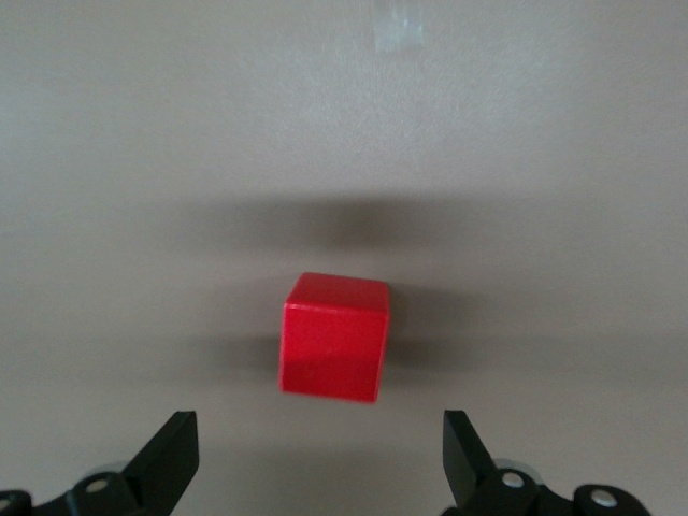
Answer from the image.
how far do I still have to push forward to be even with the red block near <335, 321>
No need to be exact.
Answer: approximately 0.03 m
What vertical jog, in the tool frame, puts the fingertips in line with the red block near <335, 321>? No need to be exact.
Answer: 0.03 m up
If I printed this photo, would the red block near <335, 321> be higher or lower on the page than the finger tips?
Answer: higher
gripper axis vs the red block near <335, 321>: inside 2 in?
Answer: yes
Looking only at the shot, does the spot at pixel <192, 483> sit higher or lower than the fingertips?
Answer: lower
